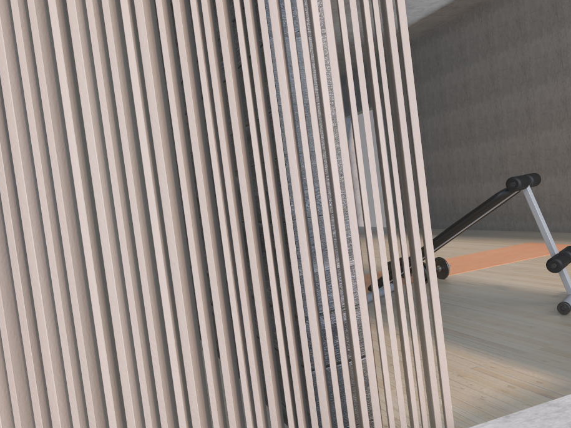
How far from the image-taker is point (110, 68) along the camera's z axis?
1.01 m

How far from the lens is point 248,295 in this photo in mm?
1081

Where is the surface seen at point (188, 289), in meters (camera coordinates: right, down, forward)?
(-0.18, 0.14, 1.05)

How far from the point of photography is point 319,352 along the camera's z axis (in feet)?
3.65

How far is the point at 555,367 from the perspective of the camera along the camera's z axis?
2.19m

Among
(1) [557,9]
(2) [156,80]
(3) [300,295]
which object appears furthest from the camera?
(1) [557,9]

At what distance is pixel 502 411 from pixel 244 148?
1.38m

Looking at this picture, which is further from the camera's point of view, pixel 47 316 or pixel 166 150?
pixel 166 150

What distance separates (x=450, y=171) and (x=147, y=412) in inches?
283

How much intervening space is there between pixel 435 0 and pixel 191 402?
20.6 ft

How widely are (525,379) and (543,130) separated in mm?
4669

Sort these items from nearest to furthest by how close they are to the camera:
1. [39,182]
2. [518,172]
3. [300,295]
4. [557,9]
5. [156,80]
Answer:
[39,182], [156,80], [300,295], [557,9], [518,172]

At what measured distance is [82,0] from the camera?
0.98 metres

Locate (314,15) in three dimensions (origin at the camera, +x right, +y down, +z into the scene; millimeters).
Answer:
(58, -400, 1115)

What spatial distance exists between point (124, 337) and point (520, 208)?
250 inches

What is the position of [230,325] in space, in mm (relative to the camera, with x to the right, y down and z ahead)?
(-109, 221, 1093)

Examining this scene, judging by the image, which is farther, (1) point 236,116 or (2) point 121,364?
(1) point 236,116

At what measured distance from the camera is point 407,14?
6735 mm

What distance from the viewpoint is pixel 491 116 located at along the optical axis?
267 inches

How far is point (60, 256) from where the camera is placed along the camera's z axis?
96 cm

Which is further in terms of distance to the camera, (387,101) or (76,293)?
(387,101)

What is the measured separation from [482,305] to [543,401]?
1.45m

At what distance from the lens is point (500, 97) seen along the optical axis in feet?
21.7
